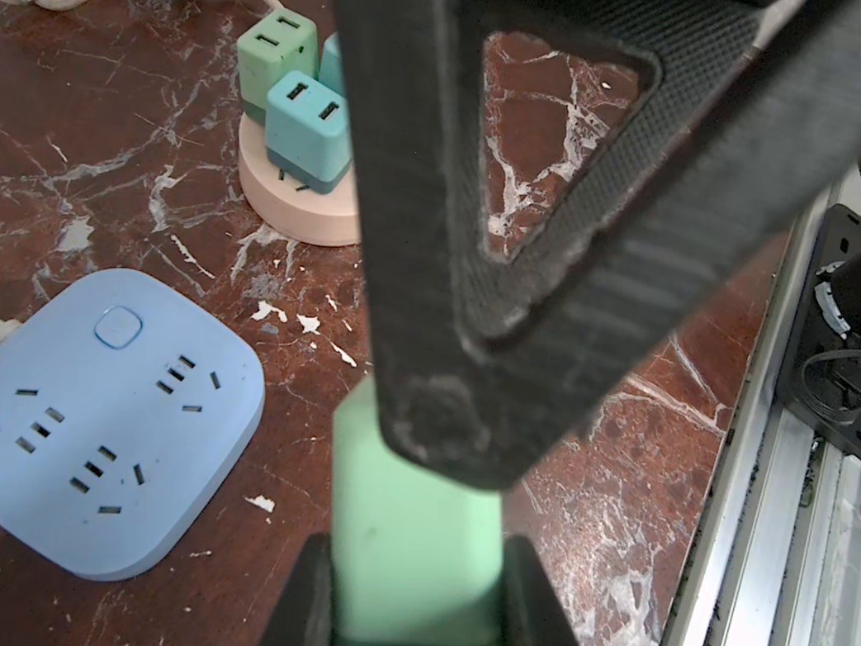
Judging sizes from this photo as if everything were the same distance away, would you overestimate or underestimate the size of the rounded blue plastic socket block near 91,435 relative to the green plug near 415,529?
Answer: Underestimate
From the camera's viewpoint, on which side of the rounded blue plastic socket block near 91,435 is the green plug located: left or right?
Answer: Right
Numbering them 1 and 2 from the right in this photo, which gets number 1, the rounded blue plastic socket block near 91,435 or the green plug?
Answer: The green plug
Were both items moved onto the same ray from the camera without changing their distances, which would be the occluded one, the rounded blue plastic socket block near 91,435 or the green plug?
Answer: The rounded blue plastic socket block
